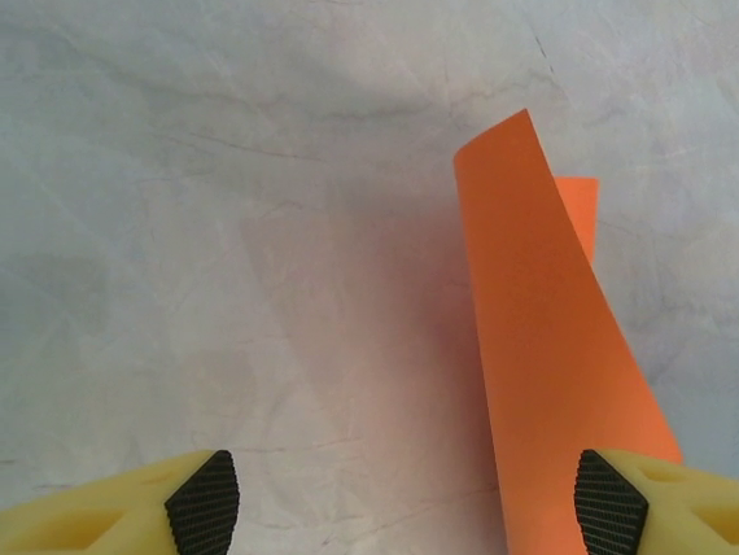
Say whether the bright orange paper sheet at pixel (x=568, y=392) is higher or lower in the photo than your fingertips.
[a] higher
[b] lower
[a] higher
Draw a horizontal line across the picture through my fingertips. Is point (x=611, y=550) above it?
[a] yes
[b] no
[b] no
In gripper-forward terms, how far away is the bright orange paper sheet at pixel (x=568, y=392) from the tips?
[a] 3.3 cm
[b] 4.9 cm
[b] 4.9 cm
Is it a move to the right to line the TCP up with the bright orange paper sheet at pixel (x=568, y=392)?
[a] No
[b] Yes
[b] Yes
